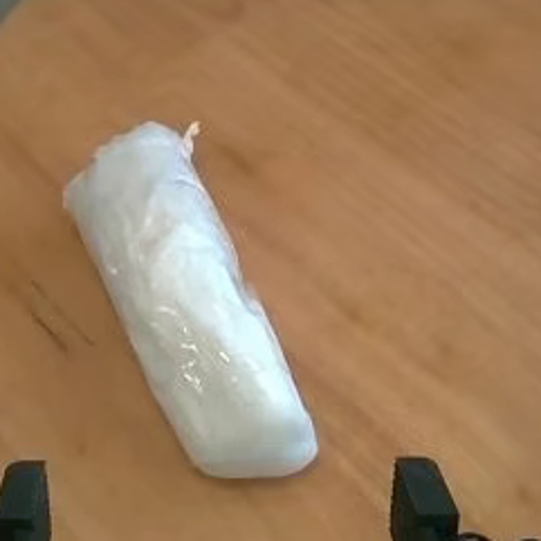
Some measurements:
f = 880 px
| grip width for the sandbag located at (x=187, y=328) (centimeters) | 4.1 |
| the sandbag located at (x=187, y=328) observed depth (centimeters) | 26.6 |
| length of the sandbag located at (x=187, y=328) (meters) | 0.129 |
